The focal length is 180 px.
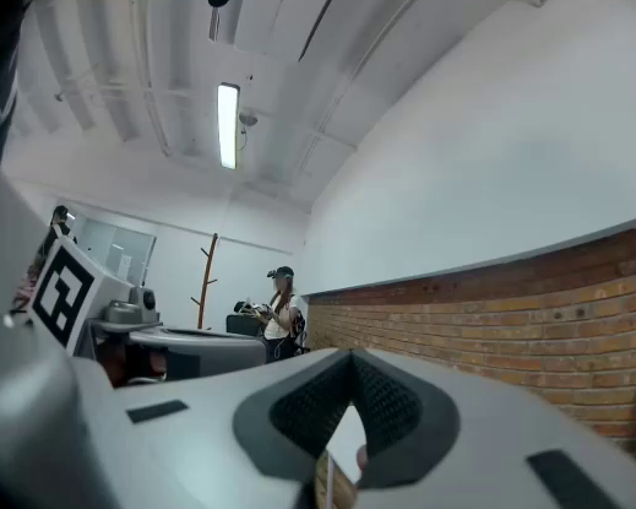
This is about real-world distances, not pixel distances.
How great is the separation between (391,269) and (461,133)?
0.878m

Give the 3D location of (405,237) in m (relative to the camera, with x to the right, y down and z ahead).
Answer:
(0.503, -0.102, 0.985)

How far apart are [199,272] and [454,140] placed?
3437 millimetres

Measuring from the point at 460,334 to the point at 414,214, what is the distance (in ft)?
2.248

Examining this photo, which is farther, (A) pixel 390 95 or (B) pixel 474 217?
(A) pixel 390 95

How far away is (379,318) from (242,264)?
248.8 cm

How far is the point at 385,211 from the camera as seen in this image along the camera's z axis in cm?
123.2

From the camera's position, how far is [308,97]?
63.84 inches

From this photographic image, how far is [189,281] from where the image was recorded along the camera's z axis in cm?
268.1

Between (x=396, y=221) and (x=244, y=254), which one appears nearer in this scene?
(x=396, y=221)

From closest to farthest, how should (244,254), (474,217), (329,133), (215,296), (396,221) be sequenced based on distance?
(474,217)
(396,221)
(329,133)
(215,296)
(244,254)

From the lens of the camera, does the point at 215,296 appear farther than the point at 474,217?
Yes

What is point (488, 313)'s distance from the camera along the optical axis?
1.809ft

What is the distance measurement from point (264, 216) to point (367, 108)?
96.39 inches

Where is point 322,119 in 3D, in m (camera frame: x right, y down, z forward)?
(0.007, -1.540, 1.843)

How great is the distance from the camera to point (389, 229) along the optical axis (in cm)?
115.1

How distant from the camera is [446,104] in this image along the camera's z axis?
787 mm

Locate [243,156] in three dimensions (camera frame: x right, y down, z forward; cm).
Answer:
(-123.5, -155.1, 272.6)

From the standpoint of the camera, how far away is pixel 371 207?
1428mm

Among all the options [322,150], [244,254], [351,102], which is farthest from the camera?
[244,254]

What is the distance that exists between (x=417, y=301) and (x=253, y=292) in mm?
2647

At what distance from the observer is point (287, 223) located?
137.38 inches

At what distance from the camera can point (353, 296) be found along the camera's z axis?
170.2cm
